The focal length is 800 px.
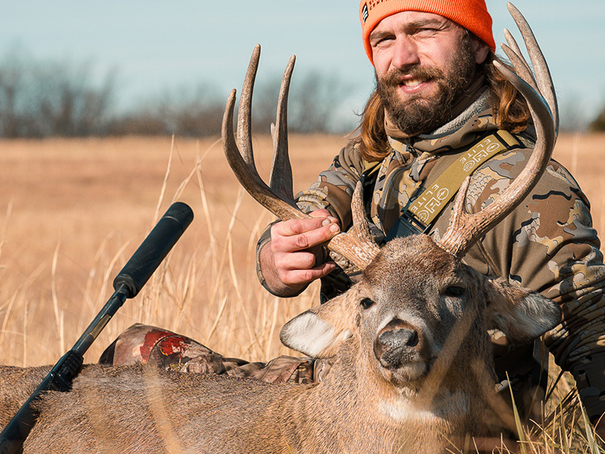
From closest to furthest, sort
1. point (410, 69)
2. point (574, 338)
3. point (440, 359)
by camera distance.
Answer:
point (440, 359) < point (574, 338) < point (410, 69)

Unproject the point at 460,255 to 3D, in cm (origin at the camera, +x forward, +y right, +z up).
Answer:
(349, 69, -13)

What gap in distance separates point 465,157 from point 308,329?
1287 millimetres

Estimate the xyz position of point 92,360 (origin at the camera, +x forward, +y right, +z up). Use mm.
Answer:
(6588, -1751, -1109)

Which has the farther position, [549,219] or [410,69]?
[410,69]

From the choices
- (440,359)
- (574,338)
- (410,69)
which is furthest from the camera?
(410,69)

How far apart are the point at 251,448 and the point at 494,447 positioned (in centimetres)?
106

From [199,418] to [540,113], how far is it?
211cm

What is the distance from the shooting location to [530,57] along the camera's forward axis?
3.72 meters

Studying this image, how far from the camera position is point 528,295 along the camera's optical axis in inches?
140

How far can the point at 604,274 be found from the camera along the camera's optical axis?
3.74 m

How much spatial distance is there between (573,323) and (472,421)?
2.52ft

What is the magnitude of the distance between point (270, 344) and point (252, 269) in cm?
598

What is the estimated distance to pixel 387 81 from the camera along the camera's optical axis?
479cm

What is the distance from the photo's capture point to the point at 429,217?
164 inches

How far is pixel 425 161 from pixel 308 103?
47779 mm

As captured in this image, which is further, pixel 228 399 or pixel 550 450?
pixel 228 399

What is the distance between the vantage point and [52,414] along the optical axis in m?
4.15

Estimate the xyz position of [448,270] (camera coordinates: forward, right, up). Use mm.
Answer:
(3381, 613, -181)

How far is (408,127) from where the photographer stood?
15.2 feet

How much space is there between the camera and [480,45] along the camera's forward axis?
4.81 metres

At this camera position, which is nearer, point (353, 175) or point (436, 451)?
point (436, 451)

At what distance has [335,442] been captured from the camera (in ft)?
11.4
